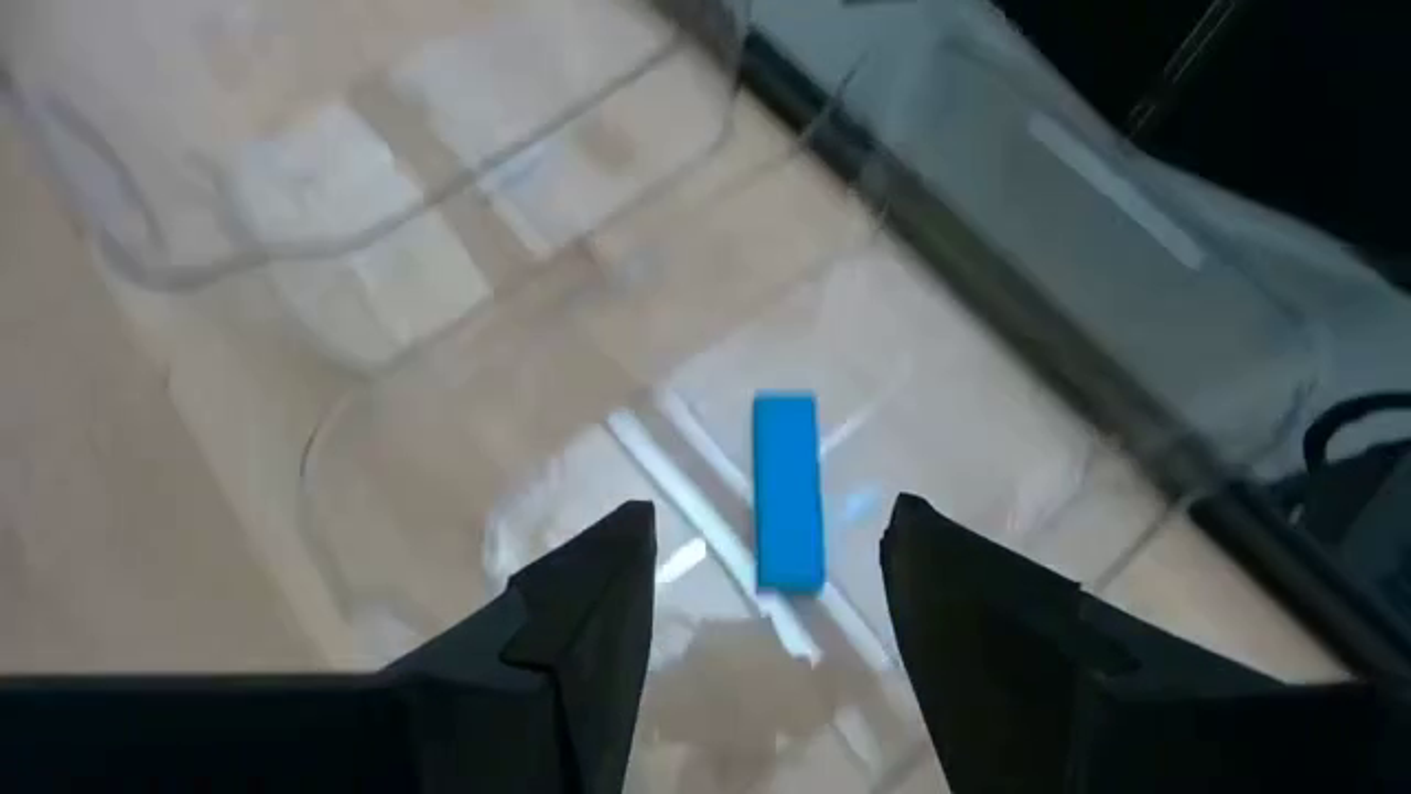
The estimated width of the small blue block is 25 mm.
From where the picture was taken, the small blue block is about 285 mm away.
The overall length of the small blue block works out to 77 mm.
